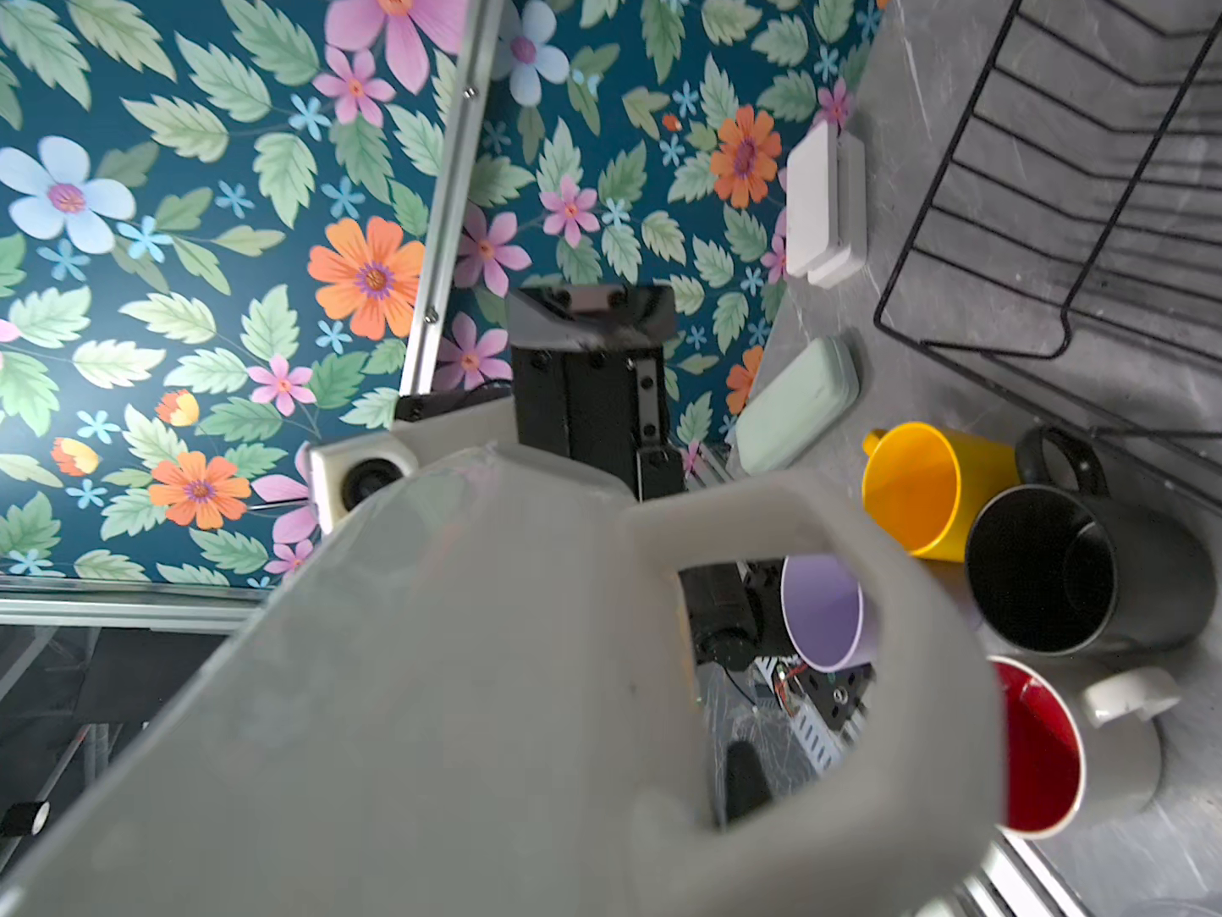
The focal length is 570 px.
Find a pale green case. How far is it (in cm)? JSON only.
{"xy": [809, 394], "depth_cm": 56.1}
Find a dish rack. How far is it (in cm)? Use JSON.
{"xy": [1187, 256], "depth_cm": 33.0}
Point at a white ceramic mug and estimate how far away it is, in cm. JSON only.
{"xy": [1086, 750], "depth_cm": 27.2}
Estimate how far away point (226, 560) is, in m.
0.664
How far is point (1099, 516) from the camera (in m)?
0.268
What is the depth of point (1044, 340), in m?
0.401
